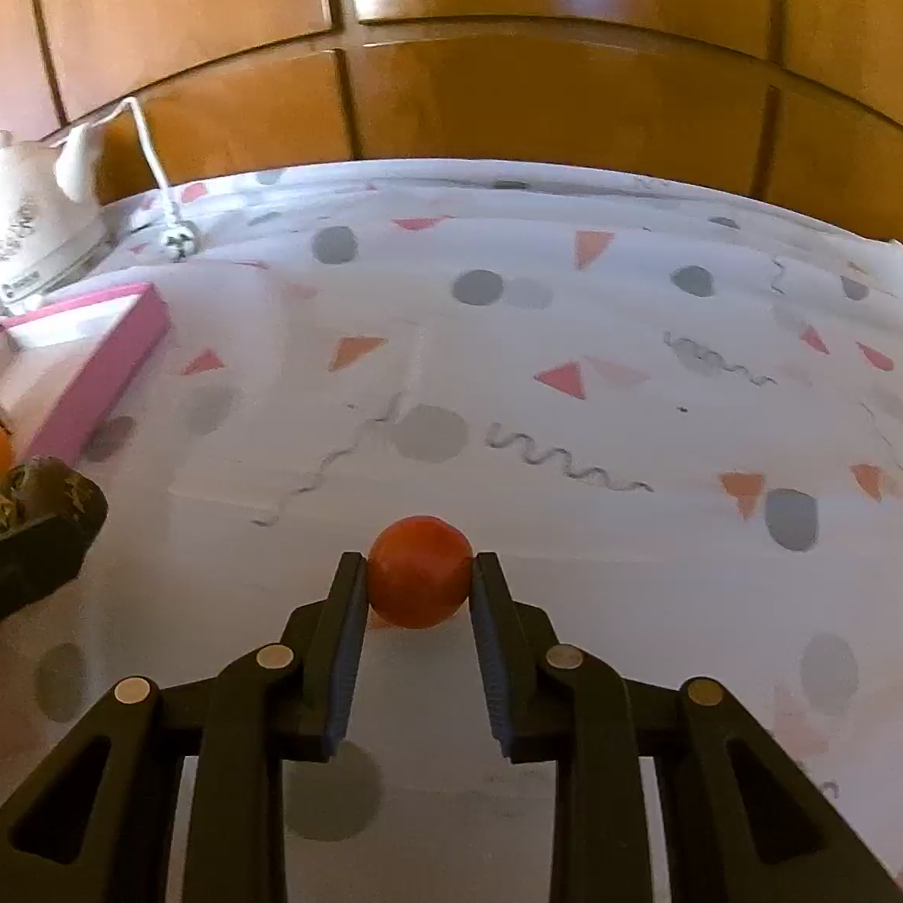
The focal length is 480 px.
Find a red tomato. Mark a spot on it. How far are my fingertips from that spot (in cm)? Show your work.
Where the fingertips would meet: at (421, 568), depth: about 12.9 cm
Red tomato: at (421, 556), depth: about 11.5 cm
Ahead = object depth - fingertip depth = 11.5 - 12.9 = -1.4 cm
Right of the fingertips: about 0.0 cm
Down from the fingertips: about -0.7 cm
Straight-line distance = sqrt(ahead^2 + right^2 + down^2) = sqrt((-1.4)^2 + 0.0^2 + (-0.7)^2) = 1.6 cm
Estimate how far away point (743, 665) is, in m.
0.11
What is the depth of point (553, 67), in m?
0.30
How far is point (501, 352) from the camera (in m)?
0.23
